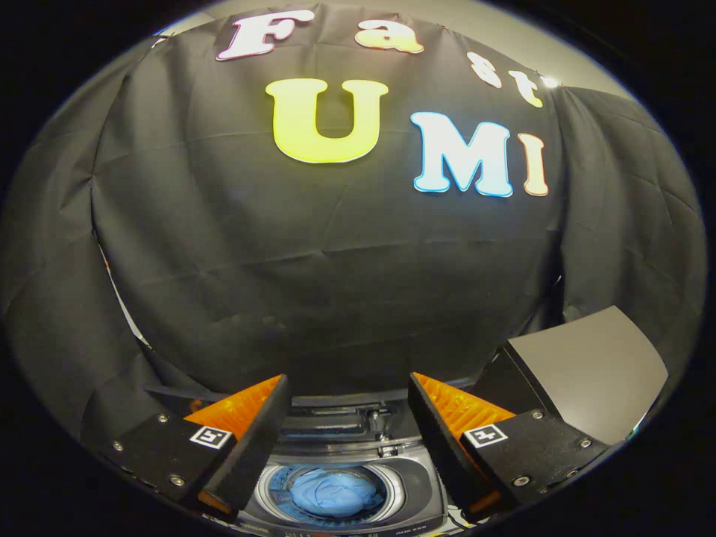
Q: Camera distance of the spot at (321, 348), in cm? A rough figure will do.
A: Approx. 76 cm.
Q: How far back from the lens is the spot at (450, 292), in cm? A rough figure will do.
A: Approx. 81 cm.
Q: I want to know how far the spot at (329, 228) is from the camera. Measure in cm. A rough figure will do.
A: Approx. 65 cm.
Q: What's the camera's distance to the spot at (187, 269), in cm? A rough figure will do.
A: Approx. 52 cm.
Q: Estimate depth: the spot at (426, 328). Measure in cm. A rough figure will do.
A: Approx. 85 cm.
Q: Tell me the distance from the viewpoint to the spot at (312, 367). Measure in cm. A rough figure will do.
A: Approx. 77 cm.
Q: Is the spot at (511, 283) in excess of 170 cm from the lens? (yes/no)
A: No.
